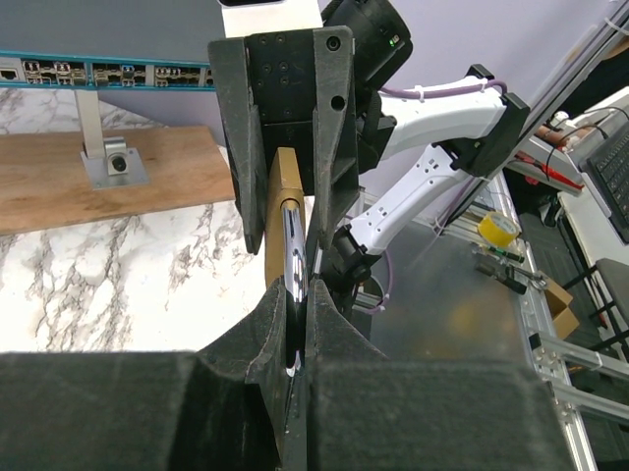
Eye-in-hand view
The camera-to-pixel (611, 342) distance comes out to 1878 mm.
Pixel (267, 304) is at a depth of 114 mm.
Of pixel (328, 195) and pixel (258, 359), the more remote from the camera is pixel (328, 195).
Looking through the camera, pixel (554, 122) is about 1245 mm away.
